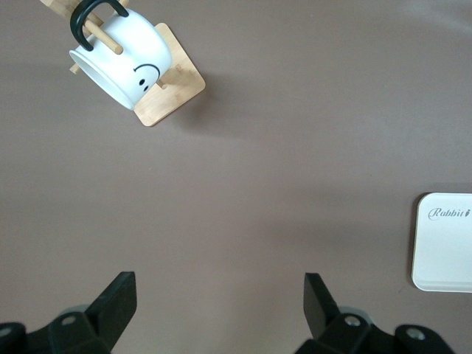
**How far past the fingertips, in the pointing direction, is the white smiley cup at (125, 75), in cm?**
around 18.0 centimetres

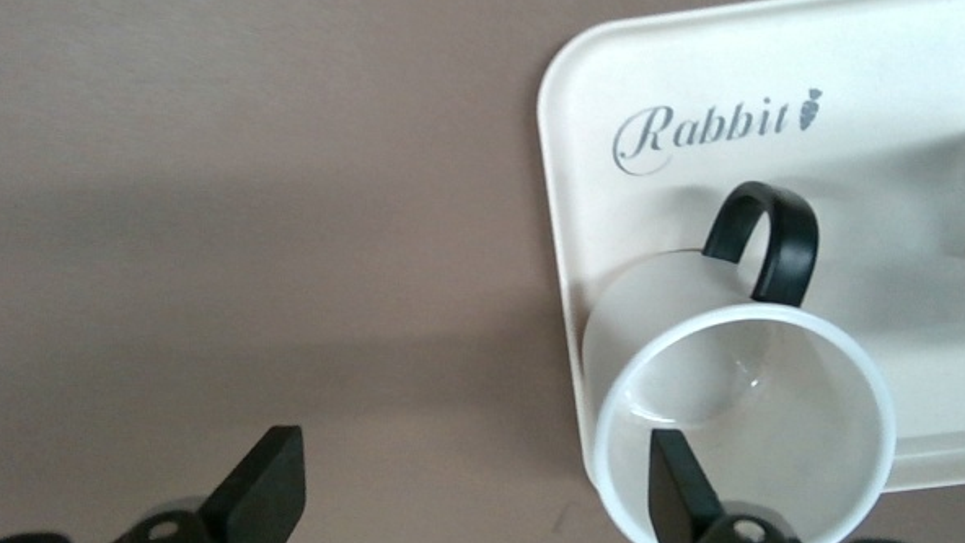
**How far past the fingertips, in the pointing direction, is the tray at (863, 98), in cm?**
around 10.4 centimetres

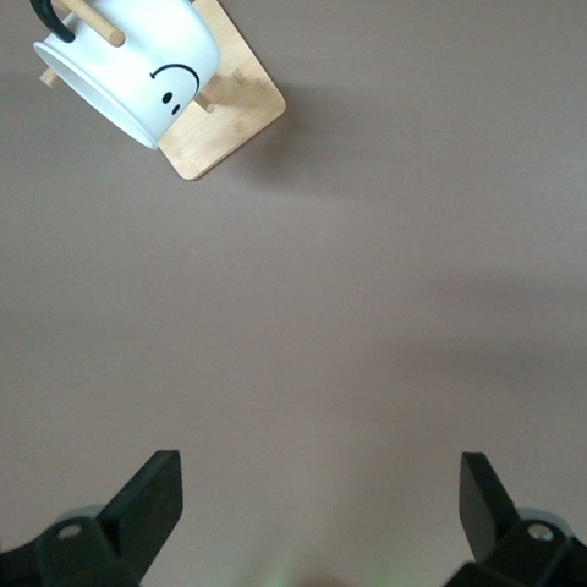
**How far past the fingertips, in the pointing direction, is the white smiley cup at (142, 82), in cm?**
around 16.0 centimetres

